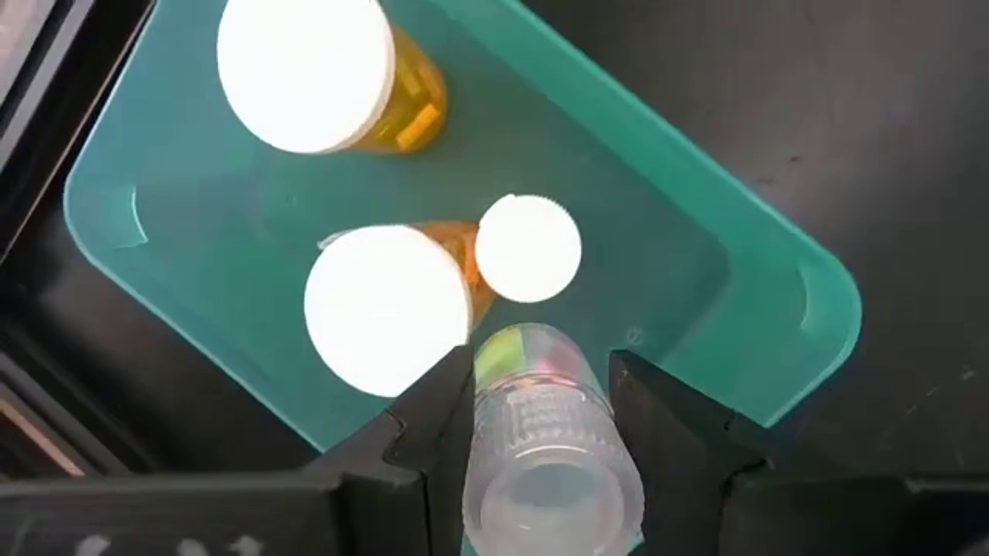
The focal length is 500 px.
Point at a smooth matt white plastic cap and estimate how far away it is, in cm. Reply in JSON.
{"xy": [303, 48], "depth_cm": 11.9}
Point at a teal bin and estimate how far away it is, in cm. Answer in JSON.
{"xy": [708, 291], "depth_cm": 17.8}
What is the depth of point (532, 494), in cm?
7.9
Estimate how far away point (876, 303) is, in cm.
16.8
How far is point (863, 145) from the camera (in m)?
0.161
